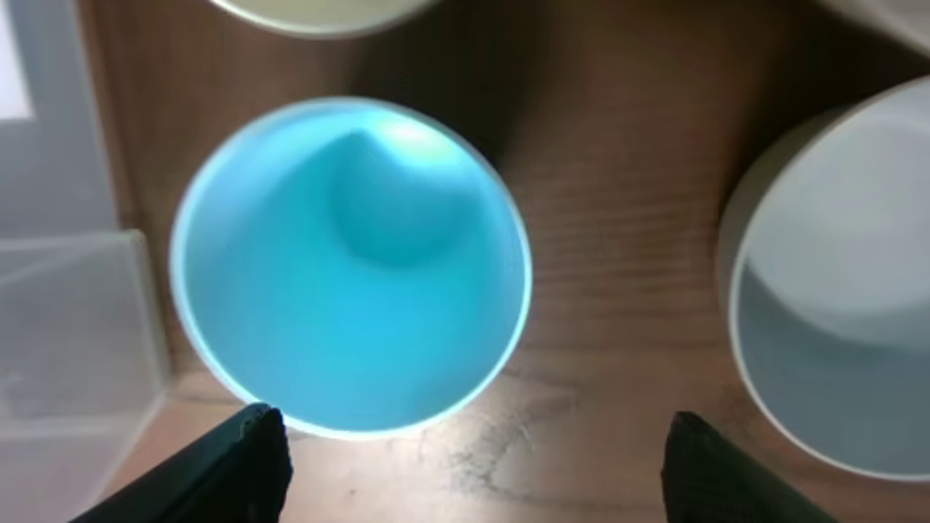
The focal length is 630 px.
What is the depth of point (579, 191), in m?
0.21
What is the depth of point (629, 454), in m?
0.24
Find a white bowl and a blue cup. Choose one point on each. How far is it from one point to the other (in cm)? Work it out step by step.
White bowl: pixel (905, 222), depth ≈ 20.8 cm
Blue cup: pixel (350, 262), depth ≈ 20.8 cm
Offset across the image ≈ 18.7 cm
Depth offset = 20.8 − 20.8 = 0.0 cm
Distance = √(offset across the image² + depth offset²) = √(18.7² + 0.0²) = 18.7 cm
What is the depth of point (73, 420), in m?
0.23
